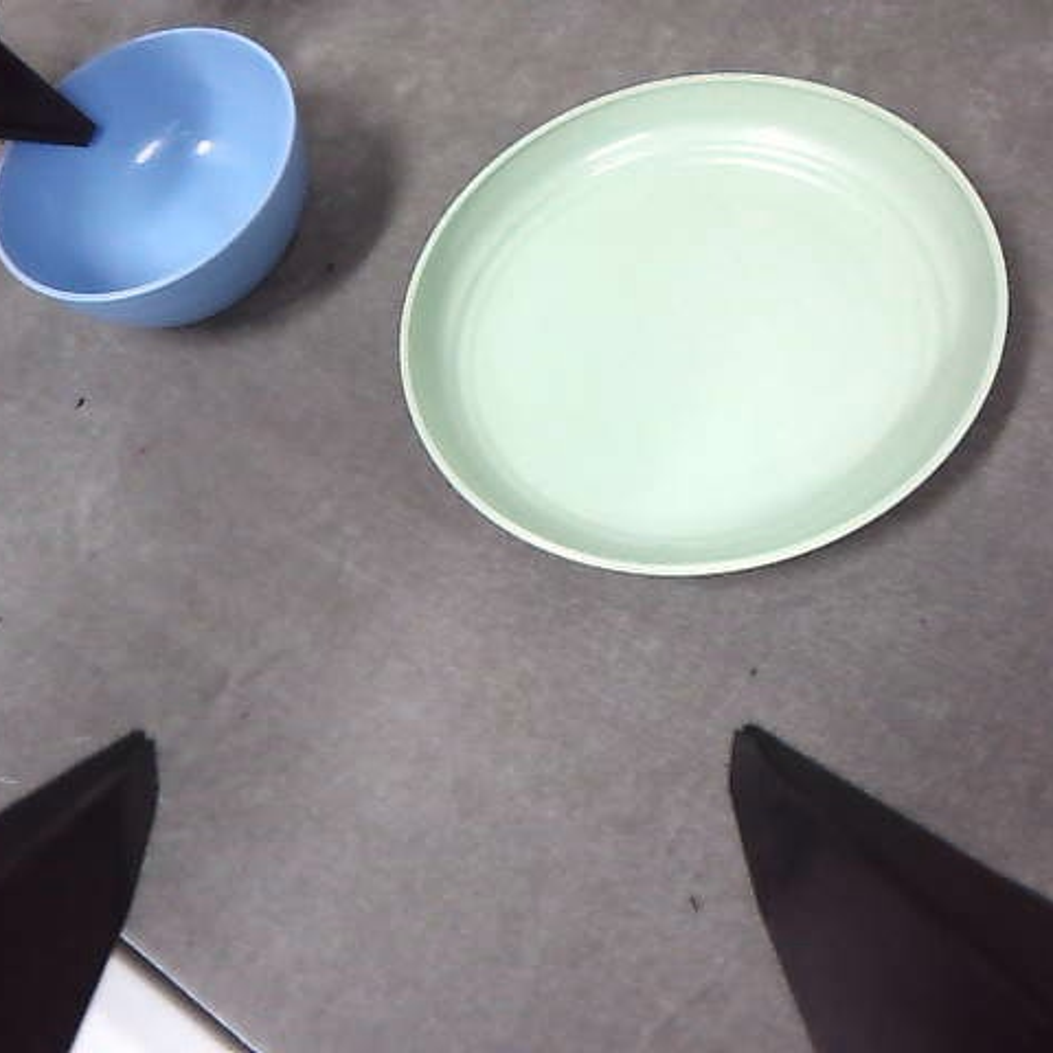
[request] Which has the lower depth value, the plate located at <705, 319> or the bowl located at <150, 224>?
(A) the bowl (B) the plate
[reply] B
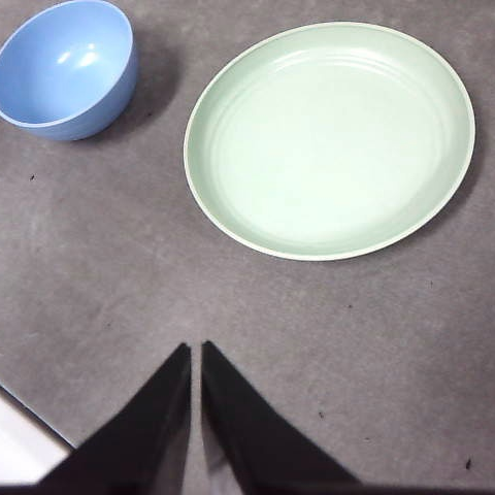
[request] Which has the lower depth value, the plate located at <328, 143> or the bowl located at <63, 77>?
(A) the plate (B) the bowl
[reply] A
